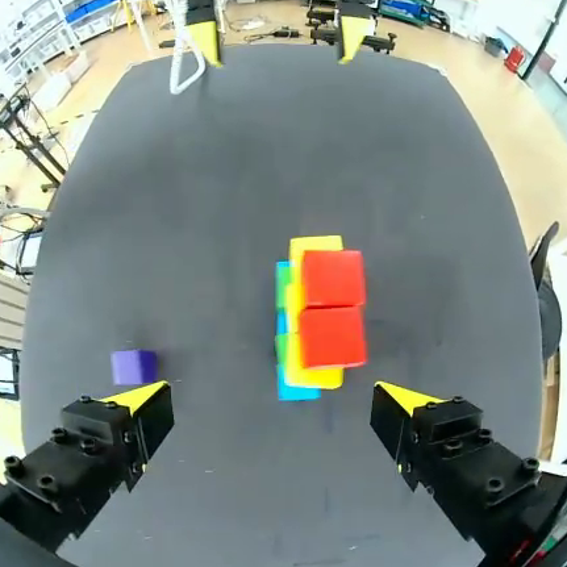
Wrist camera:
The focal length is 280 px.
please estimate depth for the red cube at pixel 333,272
Roughly 13.9 cm.

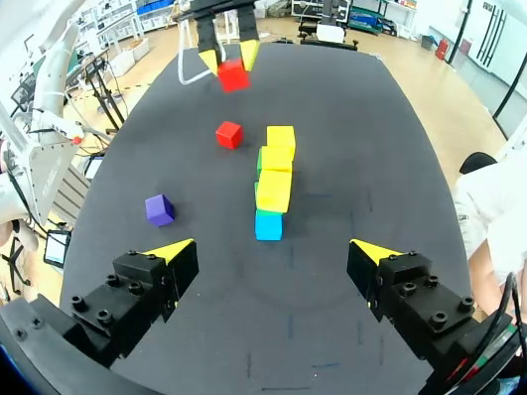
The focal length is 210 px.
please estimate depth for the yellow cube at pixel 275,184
Roughly 19.7 cm.

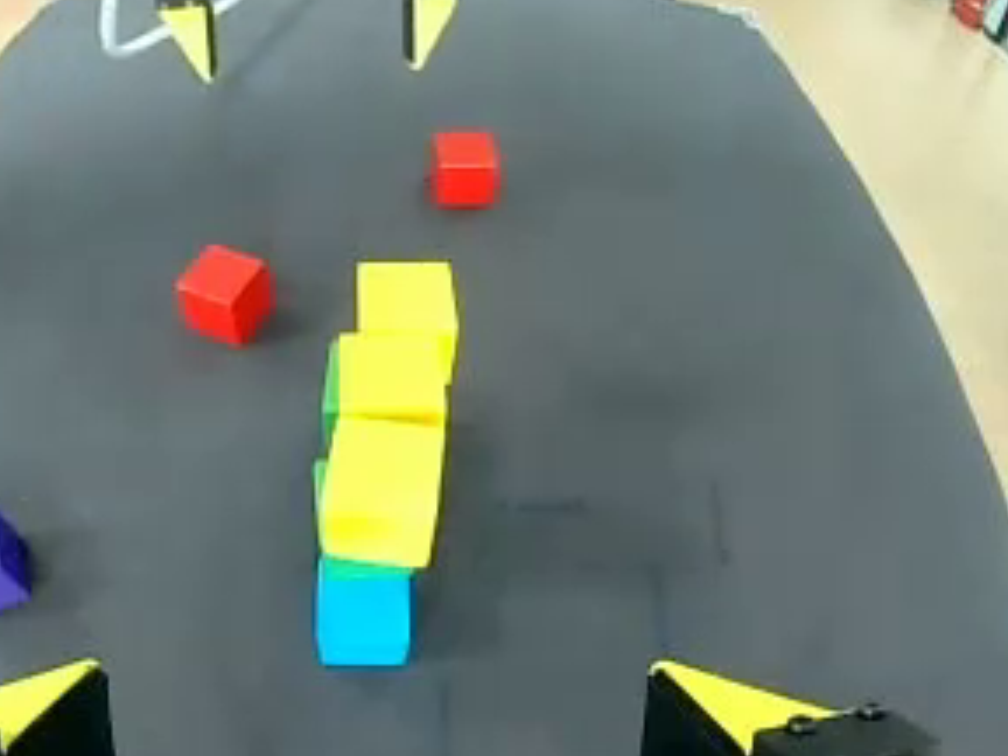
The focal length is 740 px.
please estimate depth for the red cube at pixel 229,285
Roughly 31.6 cm.

